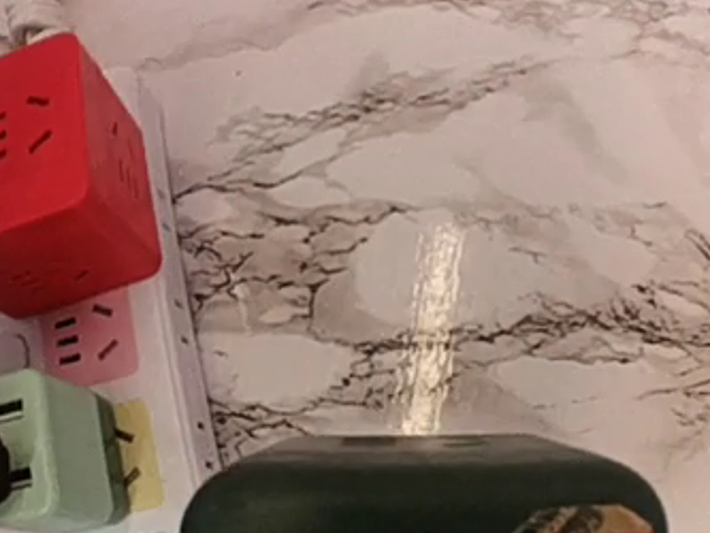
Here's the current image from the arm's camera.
Operator: Let me know whether the worktop at (696,126) is farther from the camera than 0.1 m. True or false?
Robot: True
Operator: Let me know whether the spot at (634,265) is farther from the camera than 0.5 m. True or false?
Robot: False
Operator: Let me know whether the spot at (24,56) is farther from the camera than 0.46 m. True or false?
Robot: False
